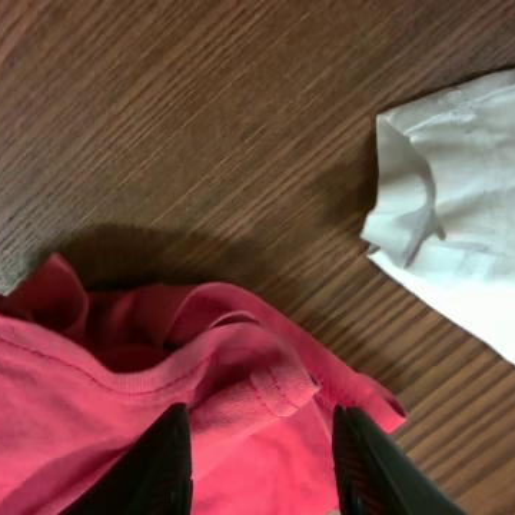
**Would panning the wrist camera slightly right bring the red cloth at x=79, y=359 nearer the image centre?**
no

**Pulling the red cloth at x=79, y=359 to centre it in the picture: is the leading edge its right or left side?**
right

